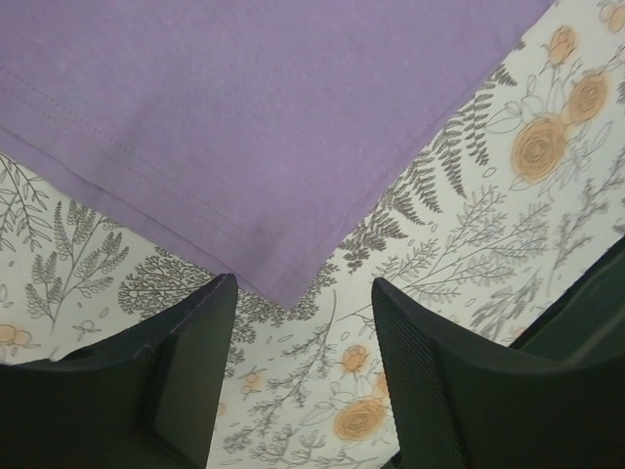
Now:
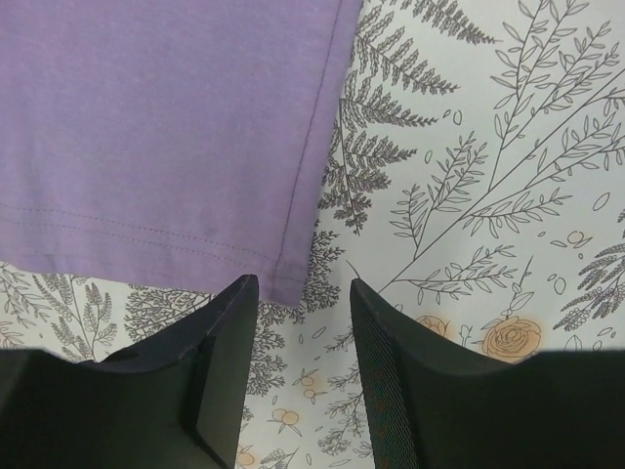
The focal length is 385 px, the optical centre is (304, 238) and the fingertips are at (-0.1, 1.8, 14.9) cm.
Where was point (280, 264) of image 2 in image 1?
[296, 276]
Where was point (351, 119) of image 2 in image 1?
[385, 202]
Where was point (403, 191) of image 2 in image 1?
[389, 257]
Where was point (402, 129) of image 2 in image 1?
[407, 221]
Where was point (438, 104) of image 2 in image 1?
[429, 216]
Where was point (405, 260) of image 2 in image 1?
[367, 302]
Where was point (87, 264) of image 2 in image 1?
[130, 213]
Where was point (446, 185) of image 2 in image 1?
[411, 263]
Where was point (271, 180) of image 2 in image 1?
[323, 215]
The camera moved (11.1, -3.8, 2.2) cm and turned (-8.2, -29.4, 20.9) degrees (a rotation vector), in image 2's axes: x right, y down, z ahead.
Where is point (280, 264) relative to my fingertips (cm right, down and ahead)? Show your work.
Match in image 1: (296, 276)
Lens distortion: small
With the camera's turn undone = (296, 276) rotated by (8.2, 29.4, -20.9) degrees = (512, 183)
Disparity in x = 512 − 280 = 232 px
Pixels from centre = 512 − 304 = 208 px
Depth = (focal length × move right − pixels from centre × move ahead) ÷ disparity = (385 × 11.1 − 208 × 2.2) ÷ 232 = (4273.5 − 457.6) ÷ 232 = 3815.9 ÷ 232 = 16.4 cm
Right of the camera = (x − centre x) × depth ÷ focal length = (280 − 304) × 16.4 ÷ 385 = -1.0 cm
Down from the camera = (y − centre y) × depth ÷ focal length = (264 − 238) × 16.4 ÷ 385 = 1.1 cm
From the fingertips = (right, down, depth) − fingertips = (-1.0, 1.1, 16.4) − (-0.1, 1.8, 14.9) = (-0.9, -0.7, 1.5) cm
Between the fingers? maybe
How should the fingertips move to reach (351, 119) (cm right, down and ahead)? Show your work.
Match in image 1: (385, 202)
Lens distortion: small
With the camera's turn undone = (385, 202) rotated by (8.2, 29.4, -20.9) degrees = (605, 47)
Disparity in x = 605 − 351 = 254 px
Pixels from centre = 605 − 304 = 301 px
Depth = (focal length × move right − pixels from centre × move ahead) ÷ disparity = (385 × 11.1 − 301 × 2.2) ÷ 254 = (4273.5 − 662.2) ÷ 254 = 3611.3 ÷ 254 = 14.2 cm
Right of the camera = (x − centre x) × depth ÷ focal length = (351 − 304) × 14.2 ÷ 385 = 1.7 cm
Down from the camera = (y − centre y) × depth ÷ focal length = (119 − 238) × 14.2 ÷ 385 = -4.4 cm
From the fingertips = (right, down, depth) − fingertips = (1.7, -4.4, 14.2) − (-0.1, 1.8, 14.9) = (1.8, -6.2, -0.7) cm
Between the fingers? no
